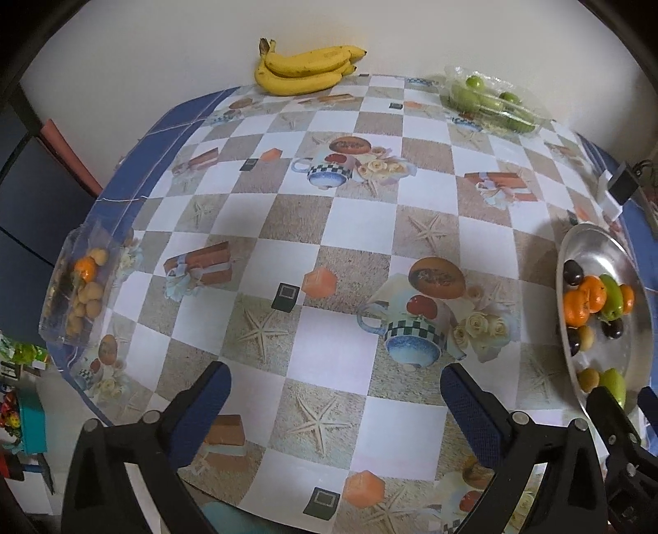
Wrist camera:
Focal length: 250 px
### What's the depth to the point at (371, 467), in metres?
0.157 m.

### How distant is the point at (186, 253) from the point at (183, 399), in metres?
0.231 m.

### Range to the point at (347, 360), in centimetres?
19.3 cm.

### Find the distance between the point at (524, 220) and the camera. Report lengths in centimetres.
21.9 cm.

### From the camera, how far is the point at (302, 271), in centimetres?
22.7 cm.

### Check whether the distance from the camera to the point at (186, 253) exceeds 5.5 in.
Yes.

